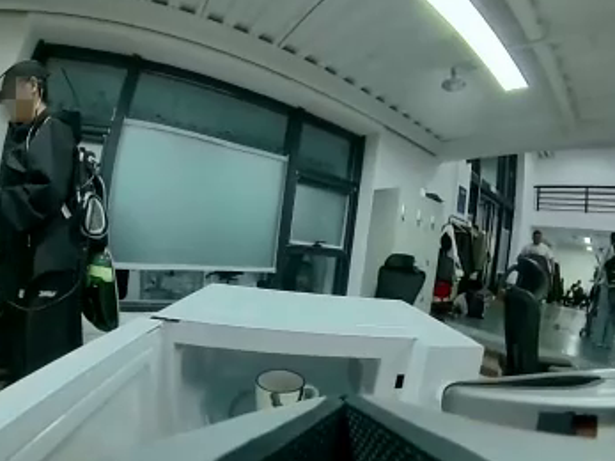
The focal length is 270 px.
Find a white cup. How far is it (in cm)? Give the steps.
Position in the image: (279, 387)
Edges: (255, 392), (306, 382)
Apparent size = sqrt((306 - 255)^2 + (392 - 382)^2) = 52 px
Real size: about 7.8 cm
Depth = focal length * real size / apparent size = 270 * 7.8 / 52 = 40.5 cm
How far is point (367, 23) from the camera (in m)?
1.586
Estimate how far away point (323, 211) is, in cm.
290.2
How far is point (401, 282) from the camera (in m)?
2.276
